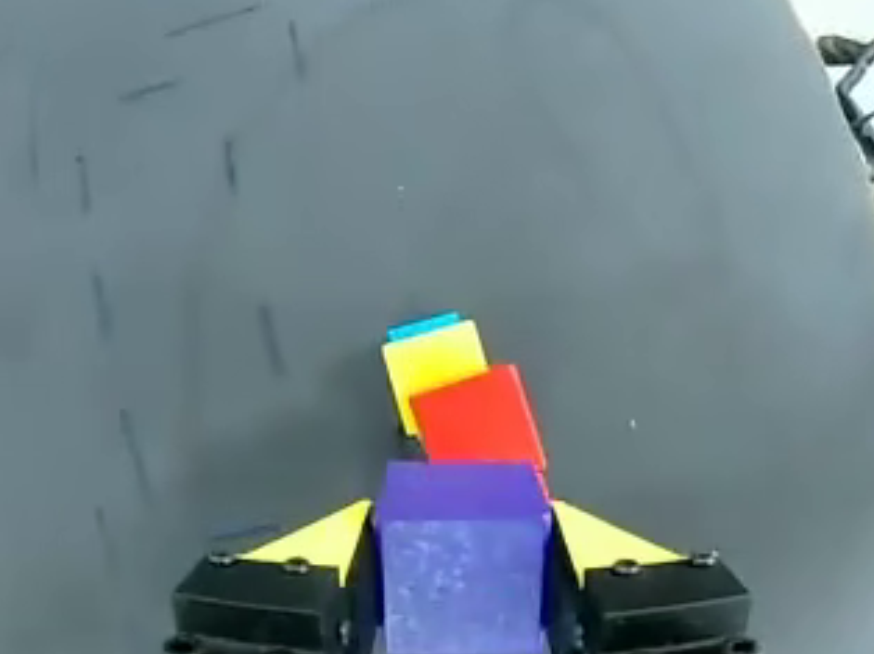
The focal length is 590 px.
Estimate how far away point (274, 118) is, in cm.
28.1
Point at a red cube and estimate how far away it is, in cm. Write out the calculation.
Location: (477, 416)
Endpoints: (426, 448), (529, 413)
Size in pixels = √((529 - 426)² + (448 - 413)²) = 109 px
Physical size ≈ 2.9 cm
Depth = focal length · physical size / size in pixels = 590 · 2.9 / 109 = 15.7 cm
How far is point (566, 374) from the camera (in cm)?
27.9
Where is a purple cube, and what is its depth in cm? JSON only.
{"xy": [460, 527], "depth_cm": 9.7}
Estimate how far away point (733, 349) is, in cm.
29.2
